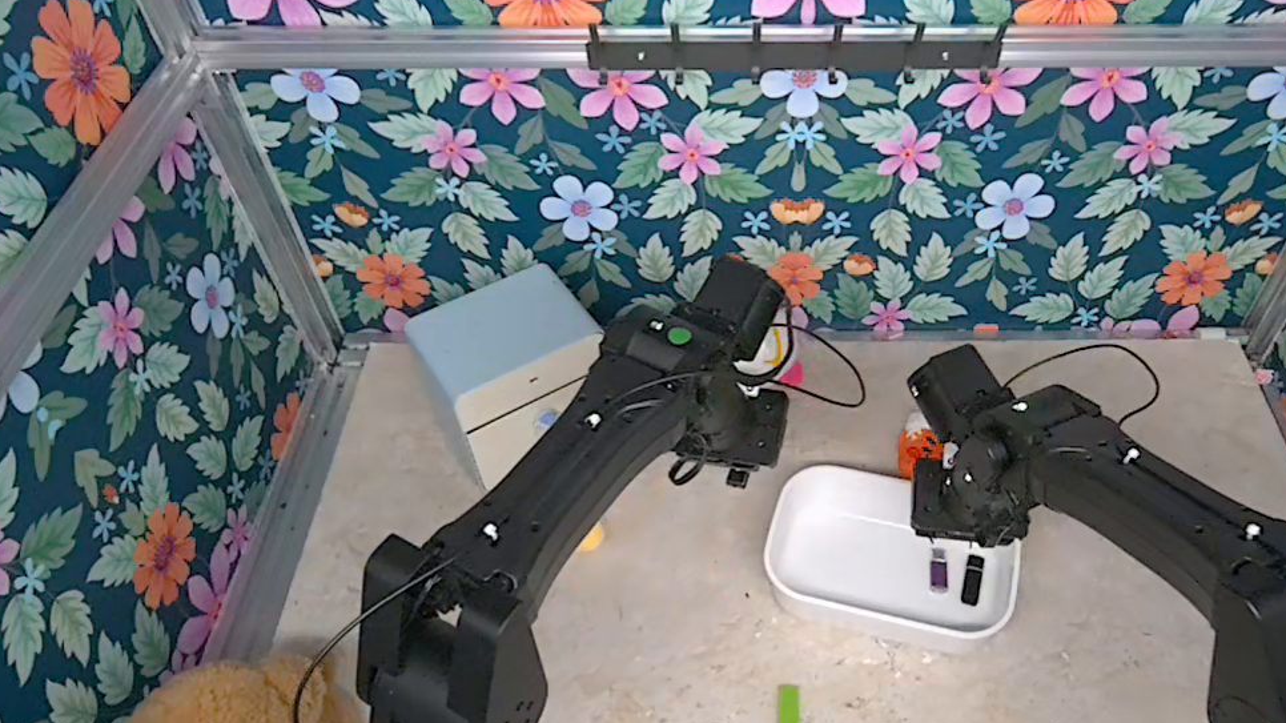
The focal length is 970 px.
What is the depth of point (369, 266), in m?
1.19
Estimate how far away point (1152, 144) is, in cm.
106.3
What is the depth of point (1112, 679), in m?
0.95
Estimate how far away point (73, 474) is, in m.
0.83
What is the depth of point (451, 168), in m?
1.08
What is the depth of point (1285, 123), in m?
1.04
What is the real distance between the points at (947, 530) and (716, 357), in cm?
31.6
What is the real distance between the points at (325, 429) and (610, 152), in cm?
48.2
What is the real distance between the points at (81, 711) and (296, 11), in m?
0.67
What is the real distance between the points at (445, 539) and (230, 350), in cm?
68.6
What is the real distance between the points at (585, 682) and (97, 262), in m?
0.57
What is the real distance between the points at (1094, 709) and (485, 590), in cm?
65.5
